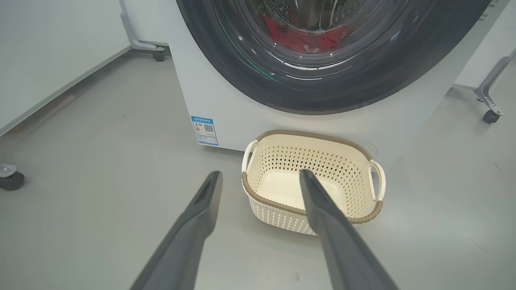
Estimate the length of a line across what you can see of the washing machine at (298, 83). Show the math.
True span: about 57.1 cm
Edge pixels: (180, 83), (452, 83)
Span in the image = 452 - 180 = 272 px
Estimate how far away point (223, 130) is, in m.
0.563
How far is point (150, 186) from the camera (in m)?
0.545
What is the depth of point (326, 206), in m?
0.083
